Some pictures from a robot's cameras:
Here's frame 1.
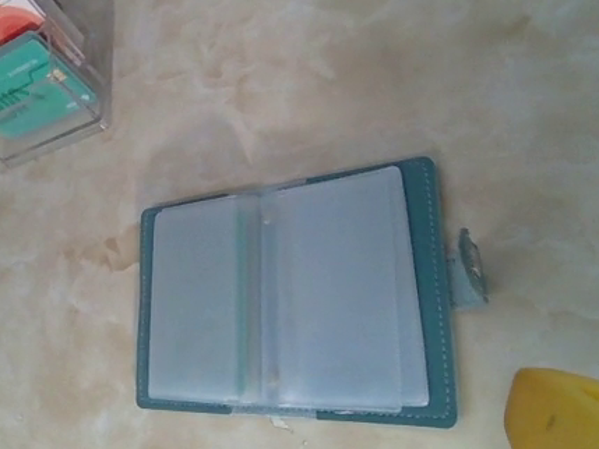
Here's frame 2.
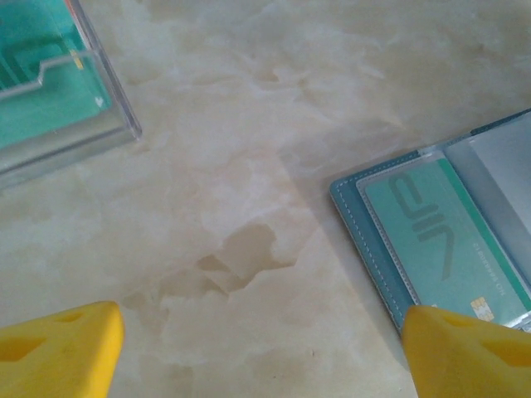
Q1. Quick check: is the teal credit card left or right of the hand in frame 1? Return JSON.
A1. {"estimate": "left"}

